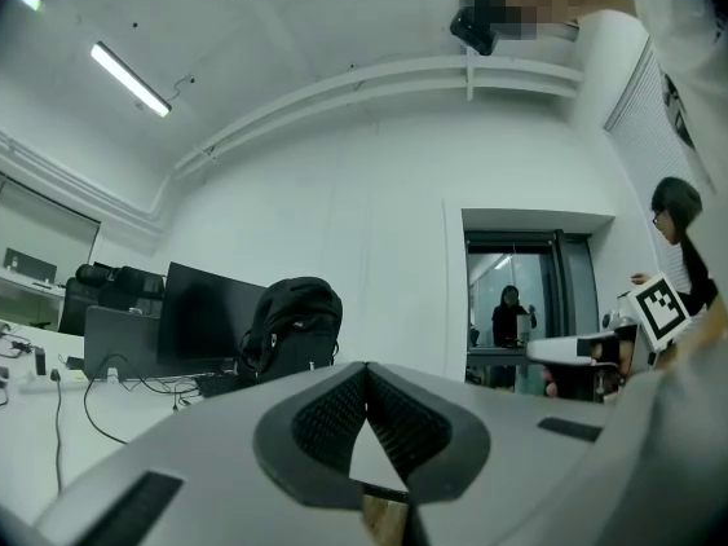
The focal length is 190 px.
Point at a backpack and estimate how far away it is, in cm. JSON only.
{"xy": [298, 317], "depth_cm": 59.9}
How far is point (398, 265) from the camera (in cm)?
110.4
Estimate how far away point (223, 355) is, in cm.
68.3
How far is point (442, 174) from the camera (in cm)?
117.3
